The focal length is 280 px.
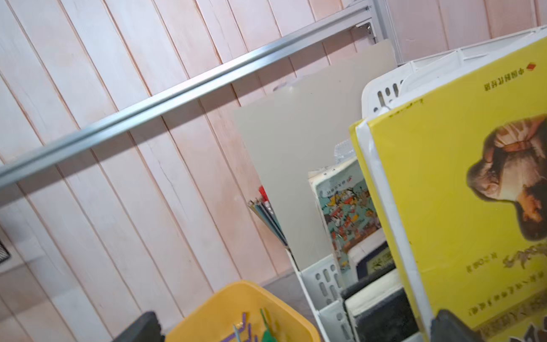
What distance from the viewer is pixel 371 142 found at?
0.17m

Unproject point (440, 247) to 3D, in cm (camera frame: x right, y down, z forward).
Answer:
(10.9, 4.7, 17.5)

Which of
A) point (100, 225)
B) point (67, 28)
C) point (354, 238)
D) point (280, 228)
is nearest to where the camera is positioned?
point (354, 238)

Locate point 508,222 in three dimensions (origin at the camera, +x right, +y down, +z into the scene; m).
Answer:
(0.157, 0.032, 0.175)

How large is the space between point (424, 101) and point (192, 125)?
456 millimetres

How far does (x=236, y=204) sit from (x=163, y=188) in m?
0.14

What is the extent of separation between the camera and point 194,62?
20.59 inches

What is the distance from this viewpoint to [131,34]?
51.3 centimetres

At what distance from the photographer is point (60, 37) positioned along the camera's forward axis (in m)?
0.51

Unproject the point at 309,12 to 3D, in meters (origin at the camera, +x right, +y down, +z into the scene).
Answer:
(0.069, -0.273, 0.513)

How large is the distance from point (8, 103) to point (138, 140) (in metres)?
0.21

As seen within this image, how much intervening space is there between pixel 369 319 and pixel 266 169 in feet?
0.69

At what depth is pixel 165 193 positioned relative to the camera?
1.873 ft

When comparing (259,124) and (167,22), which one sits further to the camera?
(167,22)

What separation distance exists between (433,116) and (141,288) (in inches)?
24.70

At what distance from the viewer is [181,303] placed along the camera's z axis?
2.017ft

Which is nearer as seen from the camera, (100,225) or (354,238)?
(354,238)

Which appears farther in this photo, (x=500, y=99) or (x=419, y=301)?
(x=419, y=301)

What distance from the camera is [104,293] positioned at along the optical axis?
60.5cm

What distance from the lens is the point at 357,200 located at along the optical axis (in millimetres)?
290

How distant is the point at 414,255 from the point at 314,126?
0.23 m

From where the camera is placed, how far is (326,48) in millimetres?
530

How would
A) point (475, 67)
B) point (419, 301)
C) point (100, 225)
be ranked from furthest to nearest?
point (100, 225)
point (419, 301)
point (475, 67)
